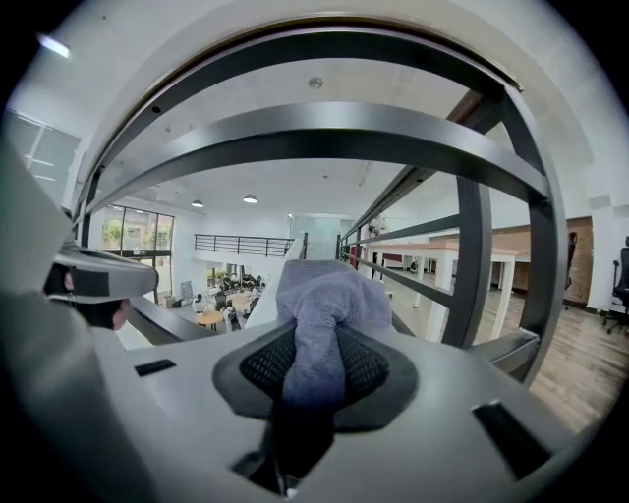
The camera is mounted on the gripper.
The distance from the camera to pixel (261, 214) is 7.0m.
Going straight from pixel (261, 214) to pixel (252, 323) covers 5.8m.
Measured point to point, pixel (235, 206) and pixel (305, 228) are 3.9m apart.
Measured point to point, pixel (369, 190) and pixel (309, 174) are 2.7m apart.
